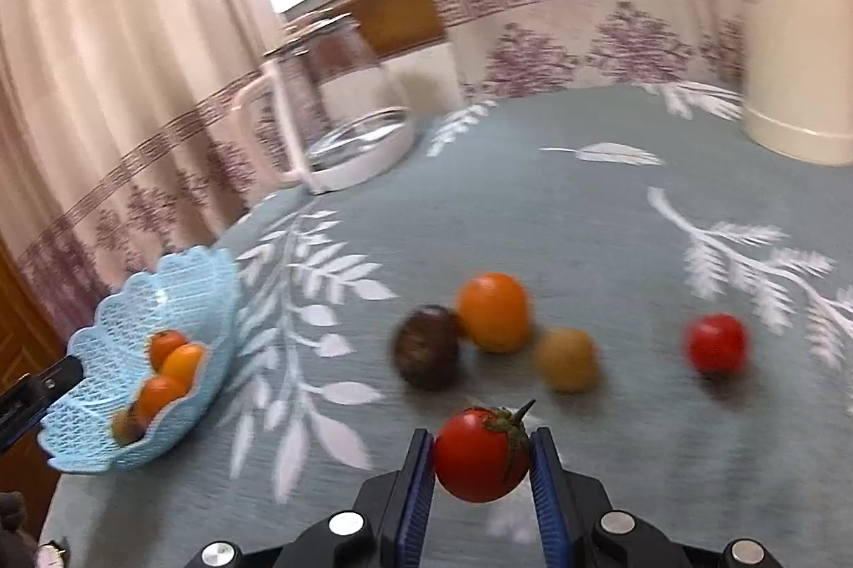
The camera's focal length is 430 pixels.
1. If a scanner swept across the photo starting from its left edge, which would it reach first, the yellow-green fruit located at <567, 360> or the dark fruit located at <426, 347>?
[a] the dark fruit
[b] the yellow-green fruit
a
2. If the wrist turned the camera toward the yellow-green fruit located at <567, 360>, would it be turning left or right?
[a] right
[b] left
a
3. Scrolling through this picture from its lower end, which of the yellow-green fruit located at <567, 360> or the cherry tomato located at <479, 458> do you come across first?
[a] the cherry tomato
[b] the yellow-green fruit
a
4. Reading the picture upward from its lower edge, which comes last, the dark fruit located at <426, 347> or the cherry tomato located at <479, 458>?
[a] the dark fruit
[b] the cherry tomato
a
